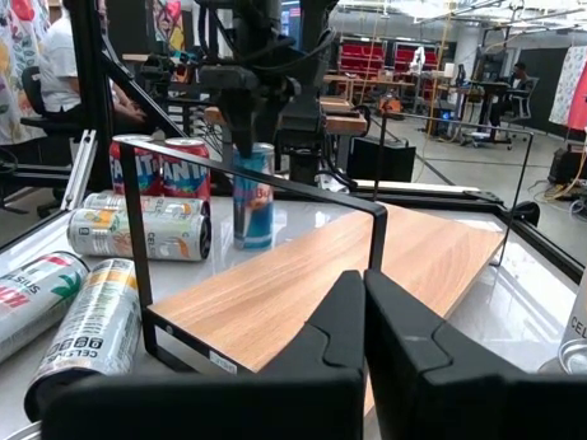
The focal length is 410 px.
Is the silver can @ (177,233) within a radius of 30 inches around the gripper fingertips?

yes

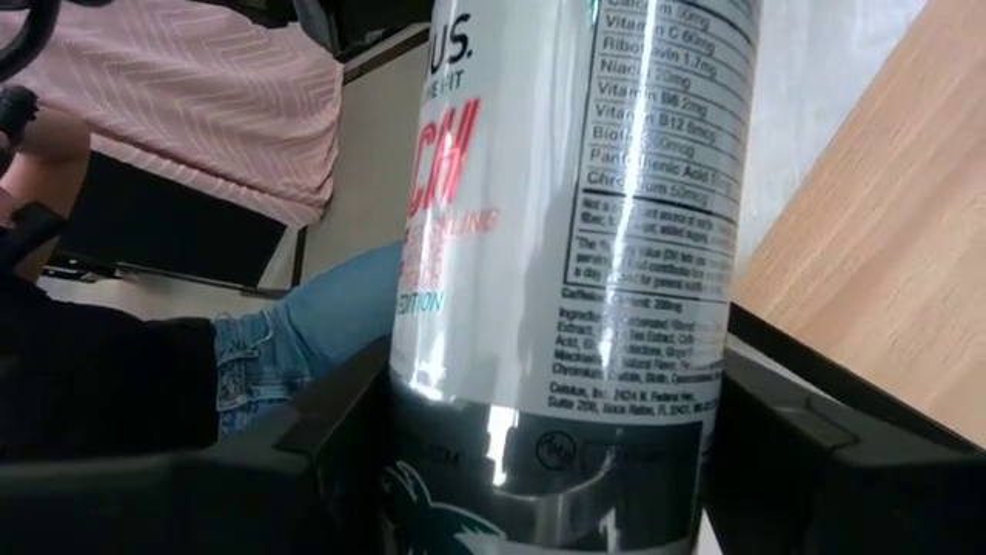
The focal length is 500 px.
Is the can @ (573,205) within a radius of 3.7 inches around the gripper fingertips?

yes

